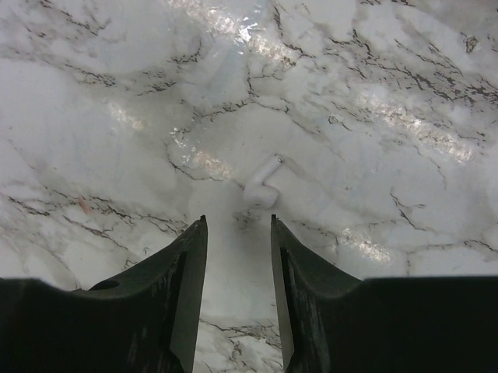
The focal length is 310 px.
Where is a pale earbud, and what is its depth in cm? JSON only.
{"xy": [260, 196], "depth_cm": 17.6}
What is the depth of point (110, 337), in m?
0.054
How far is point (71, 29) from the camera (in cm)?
16.7
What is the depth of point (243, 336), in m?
0.204
